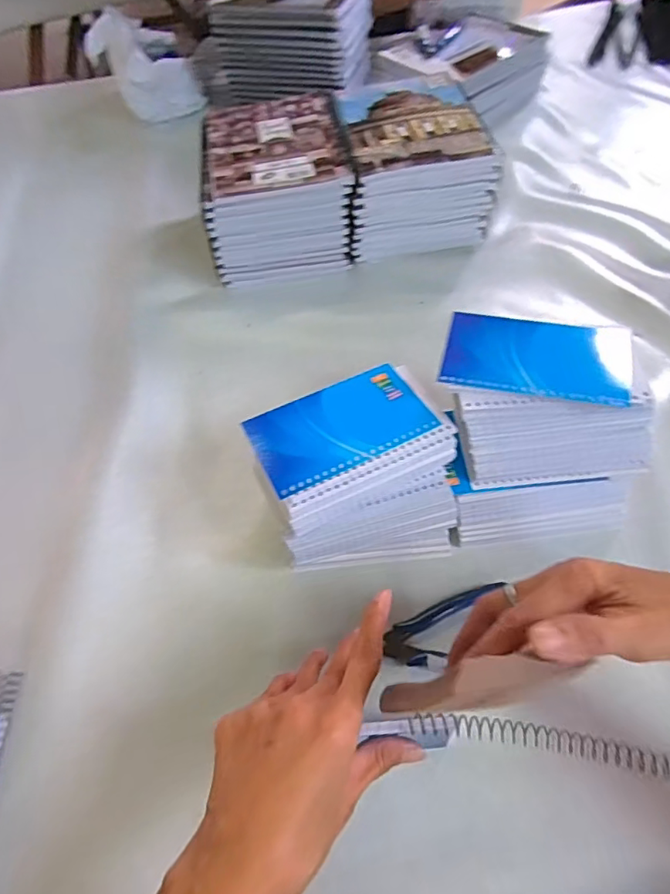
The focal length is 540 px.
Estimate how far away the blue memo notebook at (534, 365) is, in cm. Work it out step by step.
Edges: (444, 350), (633, 370)
True size ≈ 14.0 cm
Size in the image = √((633 − 444)² + (370 − 350)²) = 190 px
Depth = focal length × true size / size in the image = 540 × 14.0 / 190 = 39.8 cm
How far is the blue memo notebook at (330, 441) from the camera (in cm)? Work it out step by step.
Edges: (260, 465), (425, 399)
True size ≈ 13.2 cm
Size in the image = √((425 − 260)² + (465 − 399)²) = 178 px
Depth = focal length × true size / size in the image = 540 × 13.2 / 178 = 40.0 cm
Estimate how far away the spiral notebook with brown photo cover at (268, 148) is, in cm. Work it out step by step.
Edges: (204, 158), (344, 134)
True size ≈ 16.2 cm
Size in the image = √((344 − 204)² + (158 − 134)²) = 142 px
Depth = focal length × true size / size in the image = 540 × 16.2 / 142 = 61.6 cm
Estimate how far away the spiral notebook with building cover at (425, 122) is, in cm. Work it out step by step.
Edges: (347, 134), (478, 115)
True size ≈ 15.0 cm
Size in the image = √((478 − 347)² + (134 − 115)²) = 132 px
Depth = focal length × true size / size in the image = 540 × 15.0 / 132 = 61.4 cm
